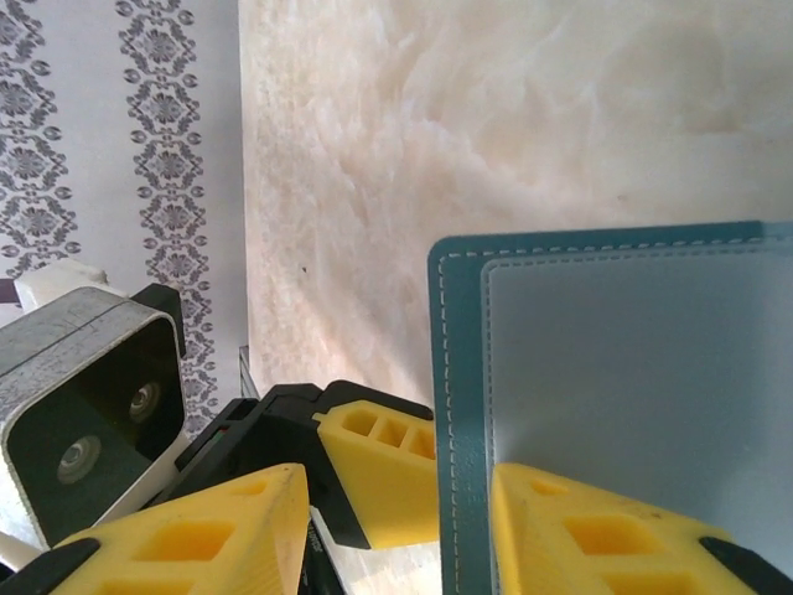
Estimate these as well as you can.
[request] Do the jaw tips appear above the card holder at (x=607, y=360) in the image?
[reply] No
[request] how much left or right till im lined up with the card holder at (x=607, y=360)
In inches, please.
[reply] Right 1.5 inches
